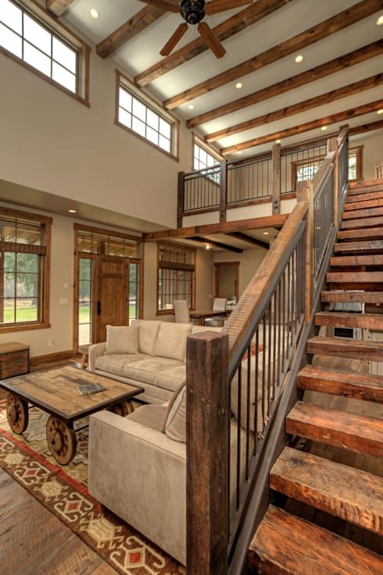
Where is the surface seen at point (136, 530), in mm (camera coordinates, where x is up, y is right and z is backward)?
(-1344, -304, -1571)

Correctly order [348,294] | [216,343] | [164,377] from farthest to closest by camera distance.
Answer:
[164,377] → [348,294] → [216,343]

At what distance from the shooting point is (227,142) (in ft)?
26.7

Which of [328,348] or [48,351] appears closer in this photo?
[328,348]

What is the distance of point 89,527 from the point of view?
1573 mm

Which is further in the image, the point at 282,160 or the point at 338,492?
the point at 282,160

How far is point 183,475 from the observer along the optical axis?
1269 mm

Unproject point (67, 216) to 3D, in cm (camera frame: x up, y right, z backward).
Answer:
(134, -235, -540)

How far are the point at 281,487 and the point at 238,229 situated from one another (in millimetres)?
5008

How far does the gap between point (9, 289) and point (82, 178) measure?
216 cm

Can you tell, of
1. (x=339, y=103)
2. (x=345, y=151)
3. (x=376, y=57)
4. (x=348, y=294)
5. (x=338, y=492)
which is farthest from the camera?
(x=339, y=103)

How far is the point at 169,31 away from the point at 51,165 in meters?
2.85

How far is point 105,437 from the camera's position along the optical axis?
161cm

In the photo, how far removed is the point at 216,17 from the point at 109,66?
77.1 inches

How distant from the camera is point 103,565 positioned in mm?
1366

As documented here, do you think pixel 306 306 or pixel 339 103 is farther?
pixel 339 103

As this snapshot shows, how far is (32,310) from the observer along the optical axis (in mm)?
4949

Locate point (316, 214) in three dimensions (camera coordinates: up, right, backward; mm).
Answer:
(547, 938, -2129)

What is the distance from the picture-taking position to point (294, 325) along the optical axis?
179 centimetres

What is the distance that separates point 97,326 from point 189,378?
5.43 m

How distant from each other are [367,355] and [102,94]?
5.51m

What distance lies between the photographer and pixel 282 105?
631cm

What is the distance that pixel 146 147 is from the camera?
19.0 ft
